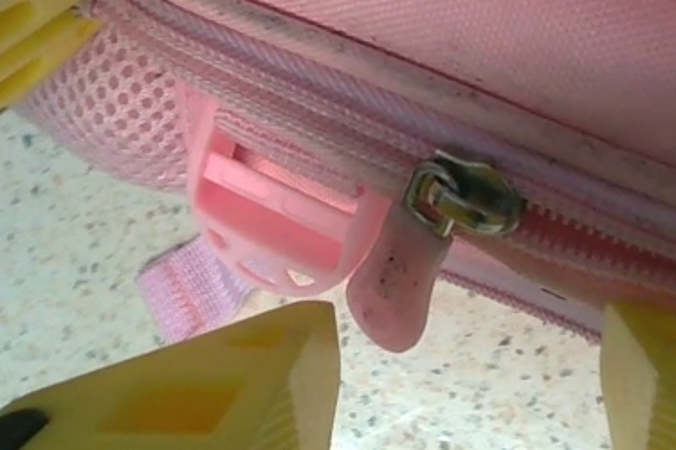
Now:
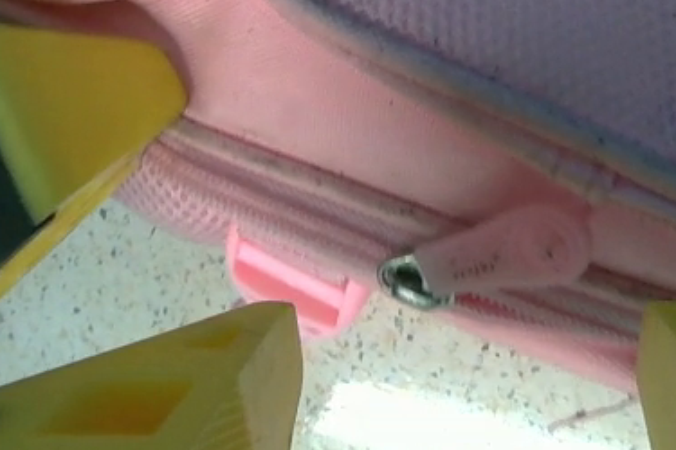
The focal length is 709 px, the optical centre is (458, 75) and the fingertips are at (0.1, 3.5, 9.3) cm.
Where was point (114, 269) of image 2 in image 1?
[34, 210]
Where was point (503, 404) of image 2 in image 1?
[521, 414]
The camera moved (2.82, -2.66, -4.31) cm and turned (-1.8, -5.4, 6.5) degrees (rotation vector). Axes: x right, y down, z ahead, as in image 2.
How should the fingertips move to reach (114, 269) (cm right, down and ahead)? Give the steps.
Match in image 1: (34, 210)
Lens distortion: small
Corrected for the turn = (34, 210) rotated by (1.8, 5.4, -6.5) degrees = (138, 222)
Disparity in y = 222 - 269 = -47 px
Pixels from centre = 222 - 75 = 147 px
Depth = (focal length · move down - pixels from centre · move ahead) / disparity = (709 · (-2.66) - 147 · (-4.31)) / (-47) = (-1885.94 - (-633.57)) / (-47) = -1252.37 / (-47) = 26.6 cm
Right of the camera ≈ -13.1 cm
Down from the camera ≈ 7.3 cm
From the fingertips = (right, down, depth) - fingertips = (-13.1, 7.3, 26.6) - (0.1, 3.5, 9.3) = (-13.2, 3.8, 17.3) cm
Between the fingers? no
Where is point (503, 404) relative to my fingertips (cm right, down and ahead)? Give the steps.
Match in image 1: (521, 414)
Lens distortion: small
Corrected for the turn = (521, 414) rotated by (1.8, 5.4, -6.5) degrees = (625, 379)
Disparity in x = 625 - 503 = 122 px
Pixels from centre = 625 - 458 = 167 px
Depth = (focal length · move right - pixels from centre · move ahead) / disparity = (709 · 2.82 - 167 · (-4.31)) / 122 = (1999.38 - (-719.77)) / 122 = 2719.15 / 122 = 22.3 cm
Right of the camera = (x - centre x) · depth / focal length = (503 - 458) · 22.3 / 709 = 1.4 cm
Down from the camera = (y - centre y) · depth / focal length = (404 - 75) · 22.3 / 709 = 10.3 cm
From the fingertips = (right, down, depth) - fingertips = (1.4, 10.3, 22.3) - (0.1, 3.5, 9.3) = (1.3, 6.8, 13.0) cm
Between the fingers? no
